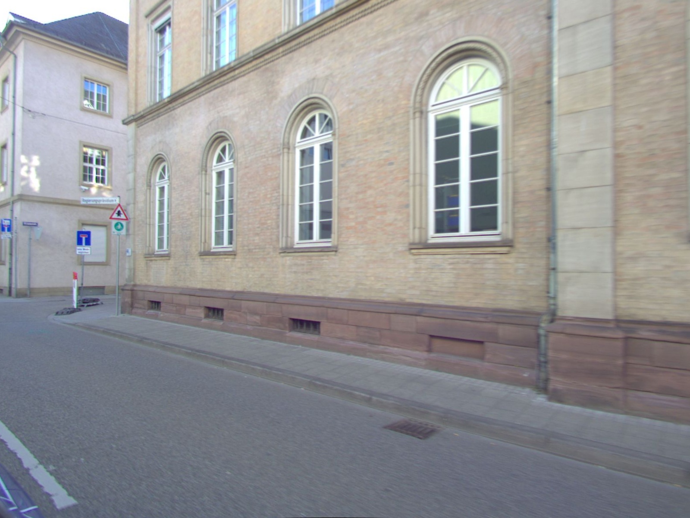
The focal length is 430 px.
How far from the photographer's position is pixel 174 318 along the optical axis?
36.3 feet

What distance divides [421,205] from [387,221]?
2.19 ft

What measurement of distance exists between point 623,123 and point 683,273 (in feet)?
5.28

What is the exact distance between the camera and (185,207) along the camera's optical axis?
11.0 m

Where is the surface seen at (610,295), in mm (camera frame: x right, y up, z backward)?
(2787, -374, -4598)

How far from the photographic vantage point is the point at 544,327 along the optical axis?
5.28m

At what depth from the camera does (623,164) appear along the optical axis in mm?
4587

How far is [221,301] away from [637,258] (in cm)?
788

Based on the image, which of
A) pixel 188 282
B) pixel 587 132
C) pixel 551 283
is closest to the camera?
pixel 587 132

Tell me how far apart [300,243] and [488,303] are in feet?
13.1

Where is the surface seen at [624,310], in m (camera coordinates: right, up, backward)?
(2.93, -0.52, -4.59)

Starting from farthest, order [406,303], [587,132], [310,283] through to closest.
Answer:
[310,283] → [406,303] → [587,132]

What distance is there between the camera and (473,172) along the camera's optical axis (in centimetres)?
628

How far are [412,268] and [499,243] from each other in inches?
53.9

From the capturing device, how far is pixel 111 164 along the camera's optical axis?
956 inches

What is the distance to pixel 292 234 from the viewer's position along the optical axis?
8558 mm

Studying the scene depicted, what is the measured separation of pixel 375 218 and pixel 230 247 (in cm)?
442

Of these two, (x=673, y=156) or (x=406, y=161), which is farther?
(x=406, y=161)

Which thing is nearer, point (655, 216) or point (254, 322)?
point (655, 216)

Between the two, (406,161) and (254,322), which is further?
(254,322)

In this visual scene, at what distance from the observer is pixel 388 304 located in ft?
22.3

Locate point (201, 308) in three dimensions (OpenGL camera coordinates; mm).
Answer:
(-3456, -1155, -10277)

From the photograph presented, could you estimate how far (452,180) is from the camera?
6458 mm
